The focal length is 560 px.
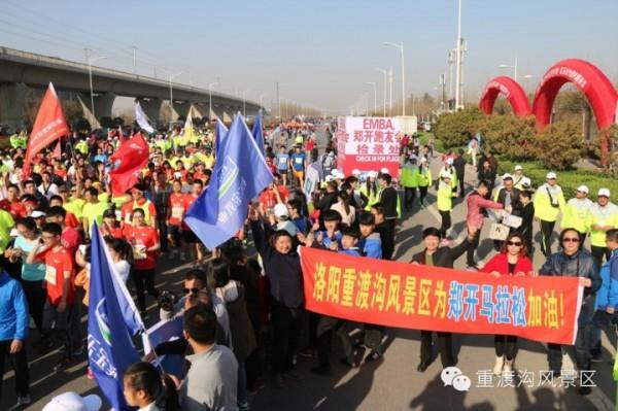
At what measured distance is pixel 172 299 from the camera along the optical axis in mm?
4430

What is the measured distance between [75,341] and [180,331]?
8.73ft

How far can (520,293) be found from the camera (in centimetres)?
523

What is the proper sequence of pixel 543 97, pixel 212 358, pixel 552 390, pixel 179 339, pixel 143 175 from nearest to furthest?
pixel 212 358
pixel 179 339
pixel 552 390
pixel 143 175
pixel 543 97

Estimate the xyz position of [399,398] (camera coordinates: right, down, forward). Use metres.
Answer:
(0.85, 1.82, 5.31)

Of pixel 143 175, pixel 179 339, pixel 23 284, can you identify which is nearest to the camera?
pixel 179 339

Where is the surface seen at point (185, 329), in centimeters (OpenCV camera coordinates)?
(-75, 76, 344)

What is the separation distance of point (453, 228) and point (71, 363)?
31.0 ft

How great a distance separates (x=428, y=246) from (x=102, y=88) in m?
58.7

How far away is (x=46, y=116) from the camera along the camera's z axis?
9836mm

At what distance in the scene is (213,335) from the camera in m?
3.40

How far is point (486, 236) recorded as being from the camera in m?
12.5

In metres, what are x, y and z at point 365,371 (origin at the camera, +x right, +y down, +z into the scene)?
(0.59, 1.75, 5.92)

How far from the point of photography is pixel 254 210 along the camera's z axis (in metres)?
5.91

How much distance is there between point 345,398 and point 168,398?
260cm

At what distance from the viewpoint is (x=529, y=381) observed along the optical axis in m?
5.55

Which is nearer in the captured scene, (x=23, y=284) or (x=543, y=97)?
(x=23, y=284)

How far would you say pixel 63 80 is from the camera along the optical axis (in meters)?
48.8

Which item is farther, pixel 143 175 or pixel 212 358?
pixel 143 175

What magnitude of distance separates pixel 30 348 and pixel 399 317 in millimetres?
4394

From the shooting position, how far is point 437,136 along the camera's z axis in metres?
39.2

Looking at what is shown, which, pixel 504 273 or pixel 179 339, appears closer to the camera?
pixel 179 339

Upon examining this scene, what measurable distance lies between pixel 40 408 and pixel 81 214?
402cm
